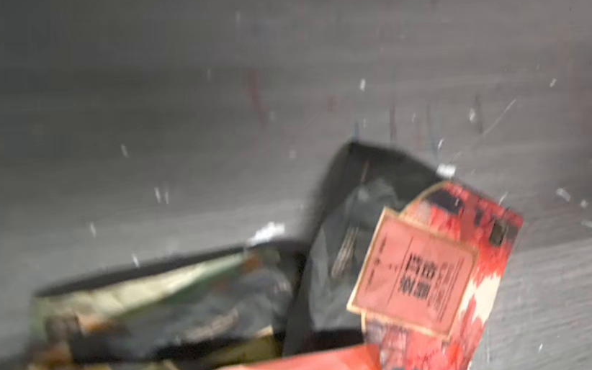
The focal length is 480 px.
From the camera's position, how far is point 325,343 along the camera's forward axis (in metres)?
0.183

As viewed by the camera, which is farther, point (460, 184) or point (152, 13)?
point (460, 184)

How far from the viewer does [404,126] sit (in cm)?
19.4

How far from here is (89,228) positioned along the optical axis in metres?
0.184

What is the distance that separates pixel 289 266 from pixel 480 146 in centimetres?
9.3

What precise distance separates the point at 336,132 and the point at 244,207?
0.141 feet

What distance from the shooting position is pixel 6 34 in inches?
6.87

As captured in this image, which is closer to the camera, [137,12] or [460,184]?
[137,12]

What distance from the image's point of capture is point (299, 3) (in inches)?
7.22

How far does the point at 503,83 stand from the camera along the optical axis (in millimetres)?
198

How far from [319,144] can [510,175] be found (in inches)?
3.45

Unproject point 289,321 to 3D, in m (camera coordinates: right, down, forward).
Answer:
(0.000, 0.045, 0.181)

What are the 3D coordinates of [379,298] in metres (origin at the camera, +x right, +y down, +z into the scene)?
(0.033, 0.041, 0.185)

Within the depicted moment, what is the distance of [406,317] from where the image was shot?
188mm

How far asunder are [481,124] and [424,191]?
4.3 centimetres

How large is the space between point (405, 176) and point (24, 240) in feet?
0.414

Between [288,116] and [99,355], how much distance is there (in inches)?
3.76

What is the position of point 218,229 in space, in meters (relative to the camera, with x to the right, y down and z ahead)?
(-0.025, 0.015, 0.189)

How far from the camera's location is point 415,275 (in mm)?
187

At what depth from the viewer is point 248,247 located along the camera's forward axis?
0.628 ft

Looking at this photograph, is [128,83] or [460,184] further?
[460,184]
